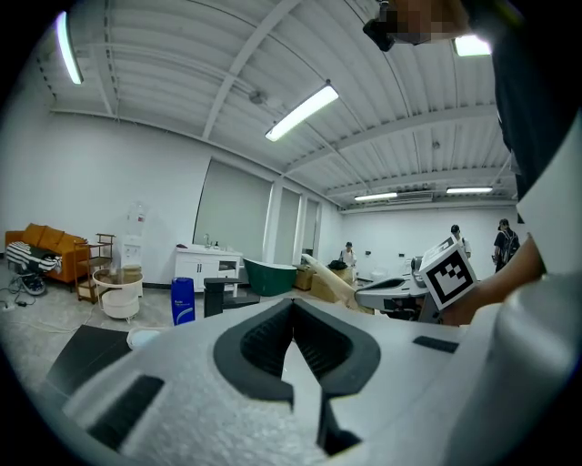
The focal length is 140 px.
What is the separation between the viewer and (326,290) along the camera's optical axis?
2765 mm

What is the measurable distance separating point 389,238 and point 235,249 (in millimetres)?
4731

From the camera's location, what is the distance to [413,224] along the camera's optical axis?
11.768 ft

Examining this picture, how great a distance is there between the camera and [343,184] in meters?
3.869

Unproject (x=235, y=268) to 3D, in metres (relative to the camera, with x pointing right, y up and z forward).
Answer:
(-0.967, -0.631, 2.232)

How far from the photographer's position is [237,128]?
6.848ft

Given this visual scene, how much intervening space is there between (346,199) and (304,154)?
2716 millimetres

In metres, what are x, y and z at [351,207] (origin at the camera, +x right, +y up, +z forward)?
(2.346, 0.954, 5.066)

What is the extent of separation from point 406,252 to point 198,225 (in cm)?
572.5

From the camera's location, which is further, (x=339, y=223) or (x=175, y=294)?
(x=339, y=223)

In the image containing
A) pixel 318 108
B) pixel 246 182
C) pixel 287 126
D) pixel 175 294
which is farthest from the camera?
pixel 246 182

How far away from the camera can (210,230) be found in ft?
8.219

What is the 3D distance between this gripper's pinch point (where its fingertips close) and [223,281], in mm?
299

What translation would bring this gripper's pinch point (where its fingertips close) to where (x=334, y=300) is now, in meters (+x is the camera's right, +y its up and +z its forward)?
(0.894, -1.406, 2.534)

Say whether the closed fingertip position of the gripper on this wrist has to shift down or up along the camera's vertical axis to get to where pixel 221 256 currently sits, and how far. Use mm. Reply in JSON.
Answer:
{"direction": "down", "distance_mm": 346}

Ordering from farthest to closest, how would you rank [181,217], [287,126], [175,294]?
[181,217] > [287,126] > [175,294]

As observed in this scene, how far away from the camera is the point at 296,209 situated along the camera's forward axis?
13.352 ft

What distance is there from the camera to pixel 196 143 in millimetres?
2160

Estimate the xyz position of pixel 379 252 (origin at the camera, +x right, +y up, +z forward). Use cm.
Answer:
(308.8, -73.8, 429.9)

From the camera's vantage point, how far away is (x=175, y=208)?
79.27 inches

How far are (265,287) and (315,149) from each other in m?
2.933

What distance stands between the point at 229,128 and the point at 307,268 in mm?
3364

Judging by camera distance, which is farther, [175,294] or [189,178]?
[189,178]

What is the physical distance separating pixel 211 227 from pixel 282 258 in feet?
6.426

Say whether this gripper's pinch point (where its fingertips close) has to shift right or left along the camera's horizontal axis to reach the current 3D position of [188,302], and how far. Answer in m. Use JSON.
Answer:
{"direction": "left", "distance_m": 0.249}

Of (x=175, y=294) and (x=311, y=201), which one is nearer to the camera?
(x=175, y=294)

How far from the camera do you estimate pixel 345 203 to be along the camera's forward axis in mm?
5097
